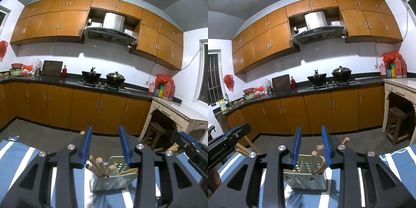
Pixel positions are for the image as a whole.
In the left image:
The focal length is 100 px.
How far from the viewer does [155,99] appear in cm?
130.1

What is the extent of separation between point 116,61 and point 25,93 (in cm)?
172.4

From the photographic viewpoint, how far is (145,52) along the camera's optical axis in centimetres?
139.1

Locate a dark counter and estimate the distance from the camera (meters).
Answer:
(50, 79), 1.322 meters

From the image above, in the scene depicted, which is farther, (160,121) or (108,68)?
(108,68)

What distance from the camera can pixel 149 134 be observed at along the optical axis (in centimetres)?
134.0

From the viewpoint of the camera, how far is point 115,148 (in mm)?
1338

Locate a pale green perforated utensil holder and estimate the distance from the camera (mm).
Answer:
[114, 180], 199 mm

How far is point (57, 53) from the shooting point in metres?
1.57

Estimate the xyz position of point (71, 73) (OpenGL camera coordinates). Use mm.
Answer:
(-612, 571, -1723)

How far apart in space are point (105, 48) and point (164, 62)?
3.859 feet

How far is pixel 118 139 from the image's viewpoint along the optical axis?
1.56 meters

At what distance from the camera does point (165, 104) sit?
1051 mm

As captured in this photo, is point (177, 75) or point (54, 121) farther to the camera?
point (177, 75)

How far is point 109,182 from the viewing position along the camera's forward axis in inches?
7.81

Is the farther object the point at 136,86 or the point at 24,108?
the point at 136,86

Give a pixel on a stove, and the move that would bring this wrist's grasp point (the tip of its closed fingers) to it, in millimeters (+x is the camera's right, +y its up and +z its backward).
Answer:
(103, 85), offset (-16, 322, -1350)

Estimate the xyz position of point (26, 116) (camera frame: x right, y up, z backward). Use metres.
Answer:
(-1.371, -0.217, -1.327)

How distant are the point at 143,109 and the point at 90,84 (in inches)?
36.44

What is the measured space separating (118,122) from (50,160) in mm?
1496
